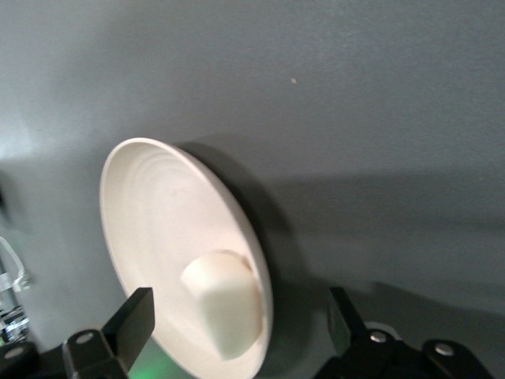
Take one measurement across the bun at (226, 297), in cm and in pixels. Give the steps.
Actual size: about 6.6 cm
Endpoints: (206, 254), (249, 347)
Apparent size = sqrt((249 - 206)^2 + (347 - 254)^2) = 102 px
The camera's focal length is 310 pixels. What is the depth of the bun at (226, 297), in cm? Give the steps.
Distance from the camera = focal length * actual size / apparent size = 310 * 6.6 / 102 = 20.1 cm
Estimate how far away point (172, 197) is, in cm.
24.5
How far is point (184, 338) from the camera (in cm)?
27.7
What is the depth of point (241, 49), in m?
0.168
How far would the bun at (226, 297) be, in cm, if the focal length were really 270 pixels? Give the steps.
Distance from the camera = focal length * actual size / apparent size = 270 * 6.6 / 102 = 17.5 cm
